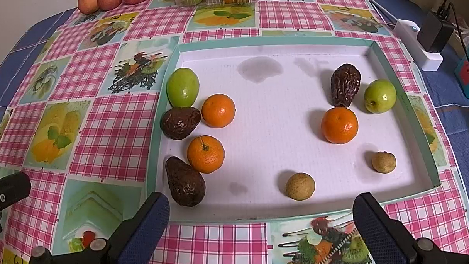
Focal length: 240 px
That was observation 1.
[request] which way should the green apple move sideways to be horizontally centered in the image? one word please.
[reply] Left.
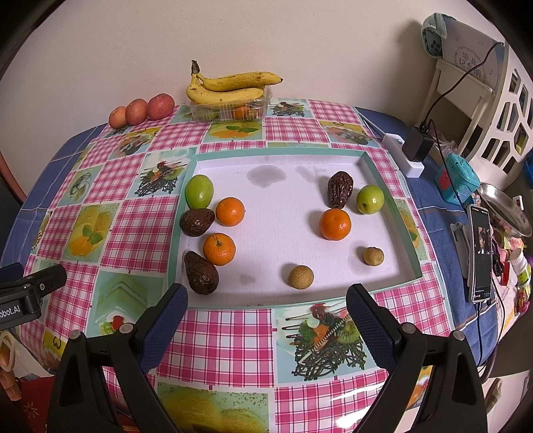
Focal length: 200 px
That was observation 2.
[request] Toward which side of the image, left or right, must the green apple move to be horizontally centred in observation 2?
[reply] Left.
